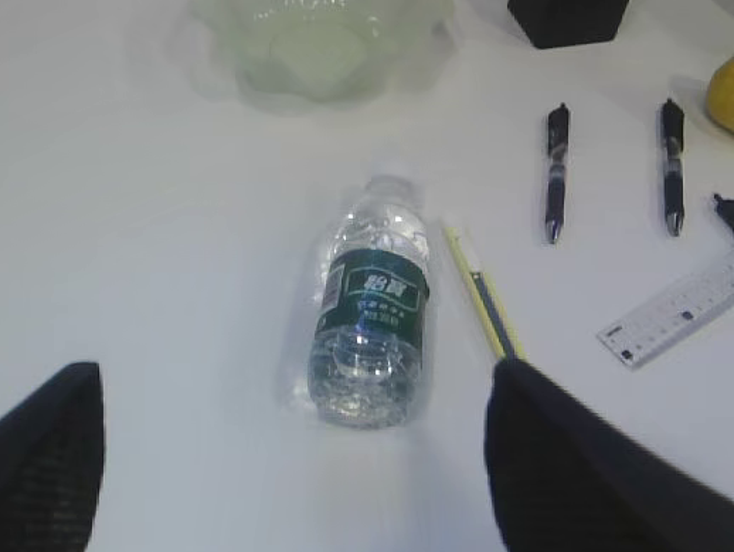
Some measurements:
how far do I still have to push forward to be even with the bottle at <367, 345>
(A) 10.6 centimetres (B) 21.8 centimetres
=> B
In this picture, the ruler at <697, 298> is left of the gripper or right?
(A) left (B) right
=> B
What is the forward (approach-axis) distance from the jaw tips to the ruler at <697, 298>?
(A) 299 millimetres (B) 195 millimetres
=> A
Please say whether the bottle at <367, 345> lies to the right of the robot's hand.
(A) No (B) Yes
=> B
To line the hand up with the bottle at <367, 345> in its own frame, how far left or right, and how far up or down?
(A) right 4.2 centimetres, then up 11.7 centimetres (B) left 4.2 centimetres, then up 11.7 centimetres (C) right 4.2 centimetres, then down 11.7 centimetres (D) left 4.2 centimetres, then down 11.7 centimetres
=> C
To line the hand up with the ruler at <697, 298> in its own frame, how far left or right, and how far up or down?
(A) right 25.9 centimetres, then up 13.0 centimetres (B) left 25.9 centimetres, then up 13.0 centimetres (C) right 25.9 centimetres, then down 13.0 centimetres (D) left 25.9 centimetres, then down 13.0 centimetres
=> C
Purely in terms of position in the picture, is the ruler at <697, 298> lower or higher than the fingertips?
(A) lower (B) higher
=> B
